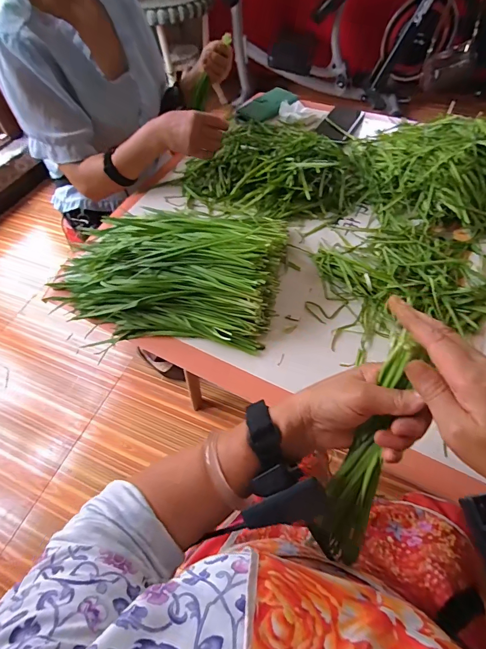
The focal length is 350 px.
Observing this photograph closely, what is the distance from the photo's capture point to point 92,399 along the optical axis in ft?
4.24

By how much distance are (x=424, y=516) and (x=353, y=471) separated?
37.9 centimetres

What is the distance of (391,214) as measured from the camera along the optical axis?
0.63m

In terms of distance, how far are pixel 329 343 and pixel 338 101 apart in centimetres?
251.6

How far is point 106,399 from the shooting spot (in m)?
1.27

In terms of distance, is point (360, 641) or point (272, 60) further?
point (272, 60)

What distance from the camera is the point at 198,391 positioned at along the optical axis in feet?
3.86

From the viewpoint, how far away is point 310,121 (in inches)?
32.76

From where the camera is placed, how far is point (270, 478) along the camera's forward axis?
29.5 centimetres

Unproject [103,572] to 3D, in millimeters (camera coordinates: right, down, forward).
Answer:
(-95, 168, 236)

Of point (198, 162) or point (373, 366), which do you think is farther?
point (198, 162)

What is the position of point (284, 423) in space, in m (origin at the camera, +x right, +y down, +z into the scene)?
(0.037, 0.088, 0.310)

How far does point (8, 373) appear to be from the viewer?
133.9cm

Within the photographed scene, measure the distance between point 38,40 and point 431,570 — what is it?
1151 mm

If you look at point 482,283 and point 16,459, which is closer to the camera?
point 482,283

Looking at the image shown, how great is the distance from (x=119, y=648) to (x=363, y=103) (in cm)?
277.2

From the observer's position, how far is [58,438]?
48.09 inches

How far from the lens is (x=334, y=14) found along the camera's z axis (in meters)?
2.19

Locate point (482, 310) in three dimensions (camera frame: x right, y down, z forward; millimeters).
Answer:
(344, -20, 499)

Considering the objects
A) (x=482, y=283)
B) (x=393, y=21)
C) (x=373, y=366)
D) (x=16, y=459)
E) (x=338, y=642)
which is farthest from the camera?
(x=393, y=21)

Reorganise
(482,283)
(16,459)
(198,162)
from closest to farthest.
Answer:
1. (482,283)
2. (198,162)
3. (16,459)

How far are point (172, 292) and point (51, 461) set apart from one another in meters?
0.99

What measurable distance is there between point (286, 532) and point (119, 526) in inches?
10.63
